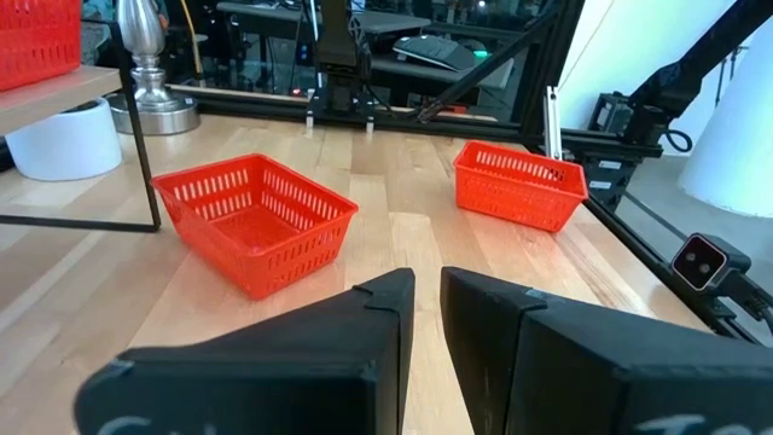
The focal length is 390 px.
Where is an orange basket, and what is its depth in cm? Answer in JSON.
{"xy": [261, 221], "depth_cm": 40.7}
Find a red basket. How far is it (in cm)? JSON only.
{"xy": [39, 22], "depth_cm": 23.8}
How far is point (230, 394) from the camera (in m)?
0.036
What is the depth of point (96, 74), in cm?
28.1
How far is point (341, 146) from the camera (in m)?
0.648
